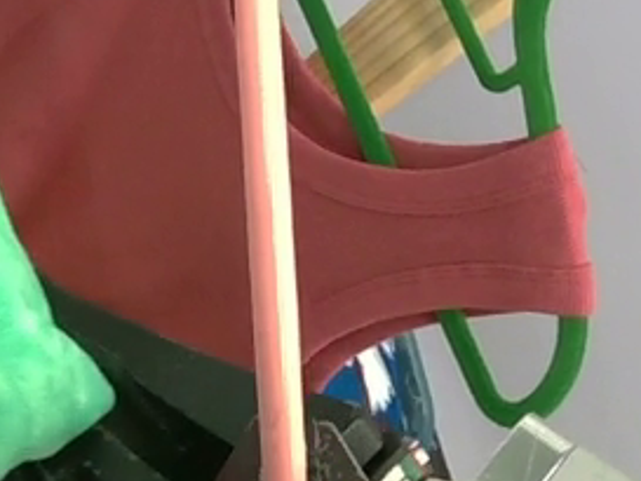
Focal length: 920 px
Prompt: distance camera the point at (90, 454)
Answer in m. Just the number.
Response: 0.19

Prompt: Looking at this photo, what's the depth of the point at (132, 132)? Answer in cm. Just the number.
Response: 50

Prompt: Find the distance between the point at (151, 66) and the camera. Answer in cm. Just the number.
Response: 48

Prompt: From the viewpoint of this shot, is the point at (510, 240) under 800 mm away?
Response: yes

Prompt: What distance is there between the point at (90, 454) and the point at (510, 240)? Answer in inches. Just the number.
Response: 9

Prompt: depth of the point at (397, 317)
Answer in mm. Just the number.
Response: 407

